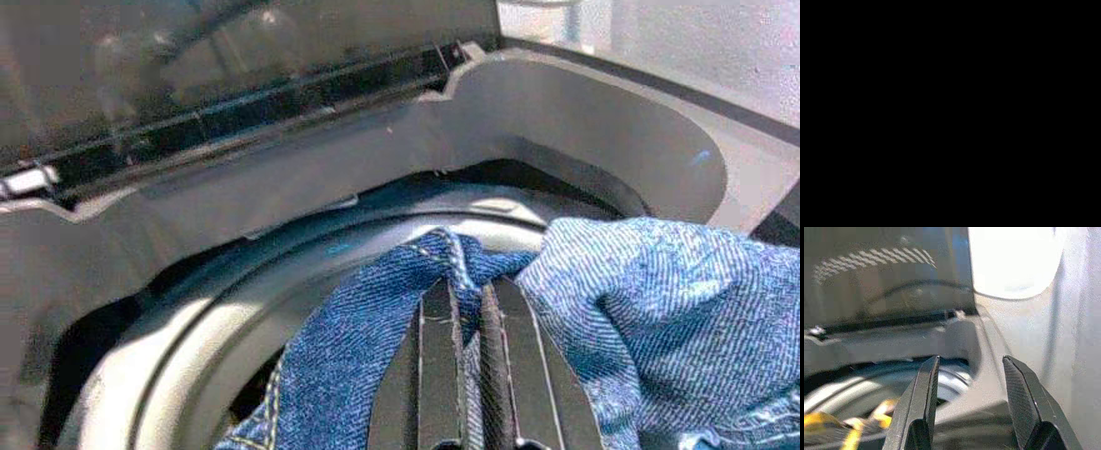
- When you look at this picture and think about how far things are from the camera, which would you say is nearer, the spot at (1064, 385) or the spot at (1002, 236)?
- The spot at (1002, 236).
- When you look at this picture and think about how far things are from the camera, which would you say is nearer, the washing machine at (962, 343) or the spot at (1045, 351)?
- The washing machine at (962, 343).
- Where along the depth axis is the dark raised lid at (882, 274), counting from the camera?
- Roughly 39.4 cm.
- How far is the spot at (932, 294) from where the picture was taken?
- Roughly 40.3 cm.
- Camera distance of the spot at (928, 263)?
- Roughly 37.8 cm.
